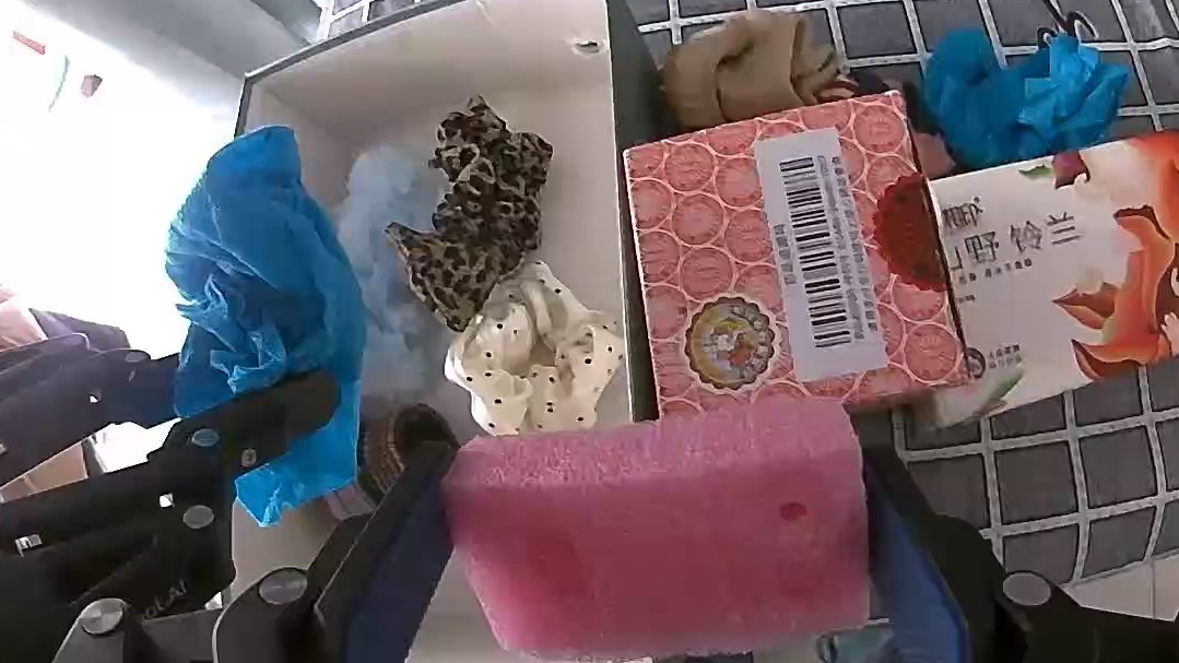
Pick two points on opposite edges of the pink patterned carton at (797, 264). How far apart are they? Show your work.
True size: about 7.4 cm
Opposite edges: (644, 293), (936, 239)
Size in pixels = sqrt((936 - 644)^2 + (293 - 239)^2) = 297 px
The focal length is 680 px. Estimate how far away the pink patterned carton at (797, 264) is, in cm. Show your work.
Distance from the camera = focal length * true size / size in pixels = 680 * 7.4 / 297 = 16.9 cm
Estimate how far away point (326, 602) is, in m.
0.07
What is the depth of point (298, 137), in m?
0.34
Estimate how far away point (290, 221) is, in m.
0.14
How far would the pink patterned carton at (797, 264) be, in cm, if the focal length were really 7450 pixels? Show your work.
Distance from the camera = focal length * true size / size in pixels = 7450 * 7.4 / 297 = 185.6 cm
